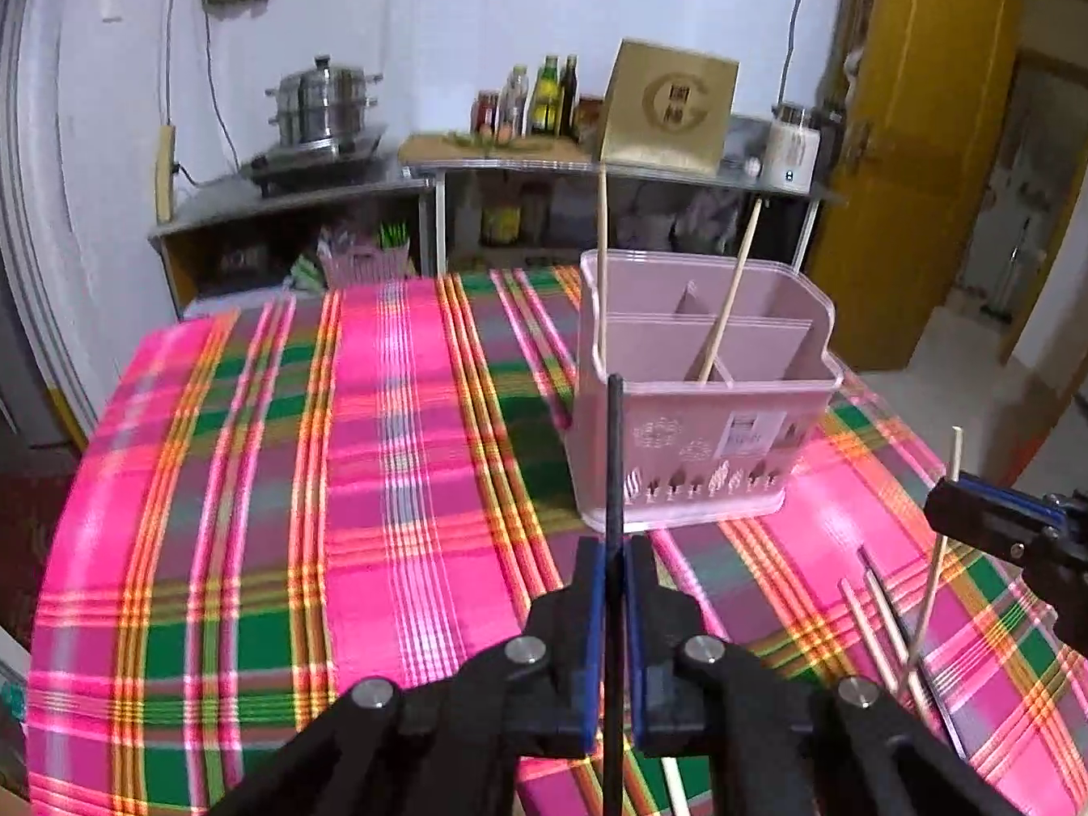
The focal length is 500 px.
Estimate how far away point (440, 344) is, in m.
0.433
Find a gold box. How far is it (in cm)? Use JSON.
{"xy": [671, 109], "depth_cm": 97.9}
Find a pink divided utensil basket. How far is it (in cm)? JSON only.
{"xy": [704, 425], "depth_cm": 26.4}
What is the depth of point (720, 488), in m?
0.309
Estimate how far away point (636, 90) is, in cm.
94.3
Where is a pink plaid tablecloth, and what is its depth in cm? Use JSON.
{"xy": [296, 514], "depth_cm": 27.1}
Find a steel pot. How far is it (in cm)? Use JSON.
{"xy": [322, 102], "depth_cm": 83.4}
